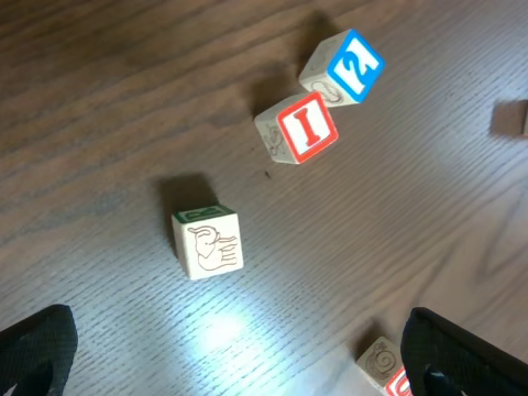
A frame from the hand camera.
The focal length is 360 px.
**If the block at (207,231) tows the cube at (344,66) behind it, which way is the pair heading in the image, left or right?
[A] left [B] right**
[A]

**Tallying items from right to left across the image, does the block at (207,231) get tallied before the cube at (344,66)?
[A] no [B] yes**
[A]

